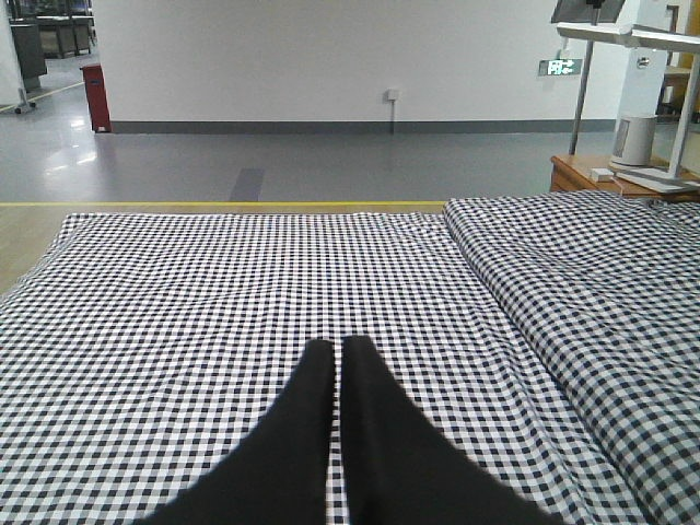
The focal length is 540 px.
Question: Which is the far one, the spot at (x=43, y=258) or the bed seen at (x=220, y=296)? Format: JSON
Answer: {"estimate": "spot at (x=43, y=258)"}

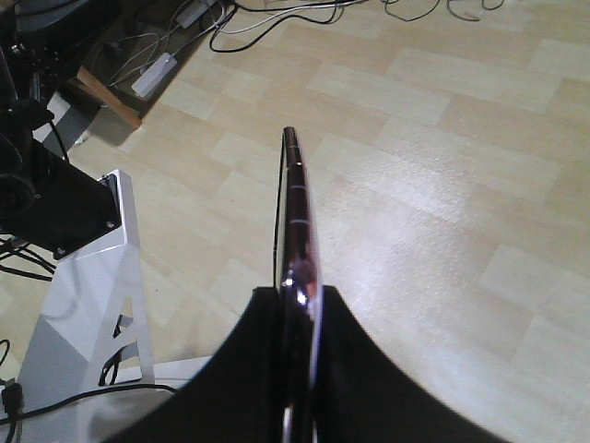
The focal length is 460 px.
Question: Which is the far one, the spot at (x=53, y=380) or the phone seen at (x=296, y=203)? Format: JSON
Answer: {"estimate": "spot at (x=53, y=380)"}

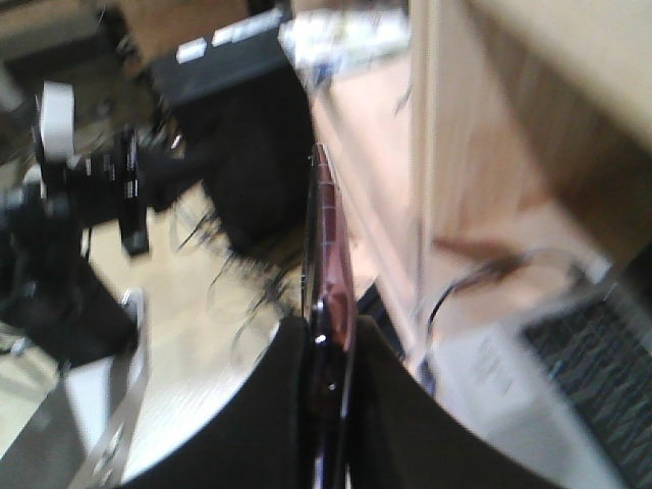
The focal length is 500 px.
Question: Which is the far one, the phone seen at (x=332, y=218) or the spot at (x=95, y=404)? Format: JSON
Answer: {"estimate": "spot at (x=95, y=404)"}

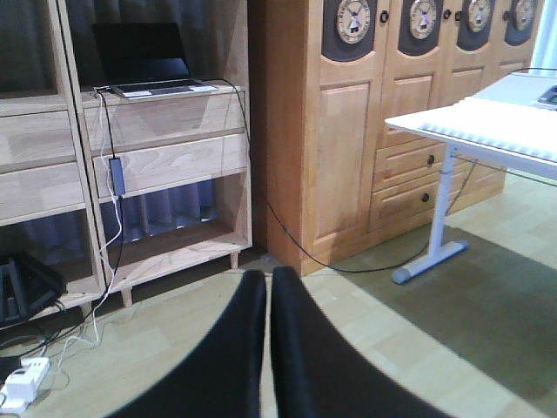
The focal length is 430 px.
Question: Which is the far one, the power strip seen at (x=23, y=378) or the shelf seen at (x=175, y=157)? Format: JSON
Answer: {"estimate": "shelf"}

